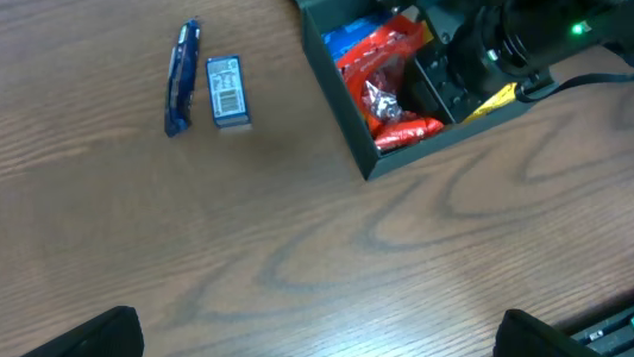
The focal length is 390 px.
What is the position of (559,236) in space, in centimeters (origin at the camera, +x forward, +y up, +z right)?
(42.2, -6.4, 26.7)

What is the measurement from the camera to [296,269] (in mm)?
413

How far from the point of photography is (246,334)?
39.6cm

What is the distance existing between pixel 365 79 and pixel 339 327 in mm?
264

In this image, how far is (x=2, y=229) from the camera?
0.423 metres

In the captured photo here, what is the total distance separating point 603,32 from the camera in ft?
0.654

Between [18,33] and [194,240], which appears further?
[18,33]

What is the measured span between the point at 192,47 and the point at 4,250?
30.9 centimetres

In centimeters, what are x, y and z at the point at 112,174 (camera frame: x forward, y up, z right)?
(43.8, 0.5, -23.4)

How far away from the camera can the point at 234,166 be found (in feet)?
1.446

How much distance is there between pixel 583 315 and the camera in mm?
402

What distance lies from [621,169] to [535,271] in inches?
6.32

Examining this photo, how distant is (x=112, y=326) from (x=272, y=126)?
1.251ft

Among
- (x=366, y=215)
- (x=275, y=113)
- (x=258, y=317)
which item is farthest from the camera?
(x=275, y=113)

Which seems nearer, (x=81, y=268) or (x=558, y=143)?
(x=81, y=268)

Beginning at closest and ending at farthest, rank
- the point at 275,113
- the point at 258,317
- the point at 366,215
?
1. the point at 258,317
2. the point at 366,215
3. the point at 275,113

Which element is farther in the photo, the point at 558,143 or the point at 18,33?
the point at 18,33

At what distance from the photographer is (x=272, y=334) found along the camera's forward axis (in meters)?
0.396

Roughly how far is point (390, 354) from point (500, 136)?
0.274 meters

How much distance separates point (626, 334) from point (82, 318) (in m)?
0.558

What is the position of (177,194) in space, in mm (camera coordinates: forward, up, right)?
(433, -18, -157)

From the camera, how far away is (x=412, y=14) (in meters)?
0.414

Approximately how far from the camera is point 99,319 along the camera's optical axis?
0.268 ft
